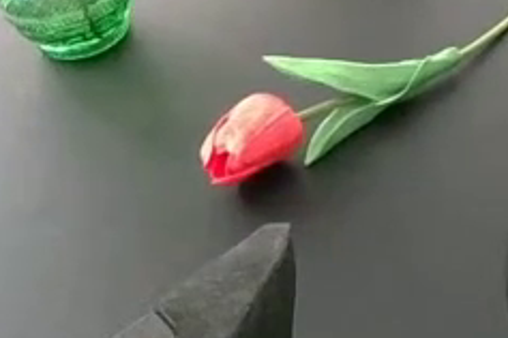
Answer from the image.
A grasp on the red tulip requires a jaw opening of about 2.9 centimetres.
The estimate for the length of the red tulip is 4.4 centimetres.
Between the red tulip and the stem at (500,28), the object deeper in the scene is the stem.
